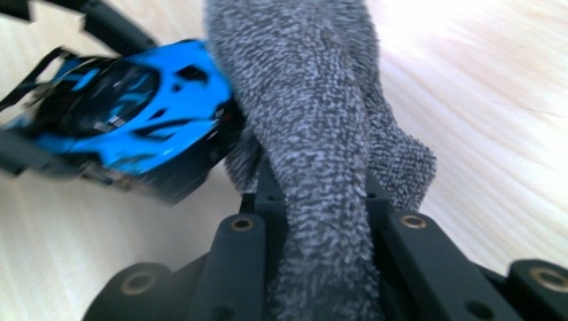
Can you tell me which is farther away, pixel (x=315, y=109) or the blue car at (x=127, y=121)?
the blue car at (x=127, y=121)

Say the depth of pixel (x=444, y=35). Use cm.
22.7 centimeters

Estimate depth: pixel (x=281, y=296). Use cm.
6.9 centimeters

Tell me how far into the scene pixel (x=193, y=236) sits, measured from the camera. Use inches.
6.9 inches

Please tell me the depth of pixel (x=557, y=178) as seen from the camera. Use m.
0.171 meters

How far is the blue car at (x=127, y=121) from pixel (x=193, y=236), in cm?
8.9 centimeters

